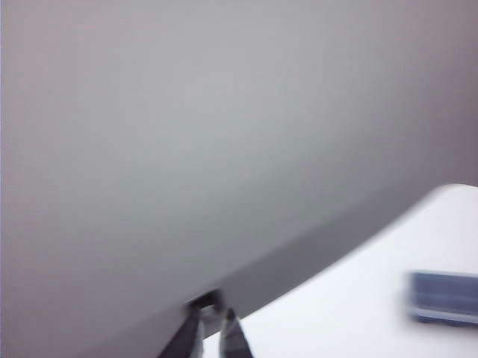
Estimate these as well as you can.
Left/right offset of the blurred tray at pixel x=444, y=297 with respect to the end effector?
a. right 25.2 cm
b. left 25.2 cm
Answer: a
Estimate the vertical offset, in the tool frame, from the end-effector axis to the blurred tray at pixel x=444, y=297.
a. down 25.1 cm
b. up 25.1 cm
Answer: a
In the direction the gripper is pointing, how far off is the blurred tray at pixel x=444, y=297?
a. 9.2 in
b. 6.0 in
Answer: a
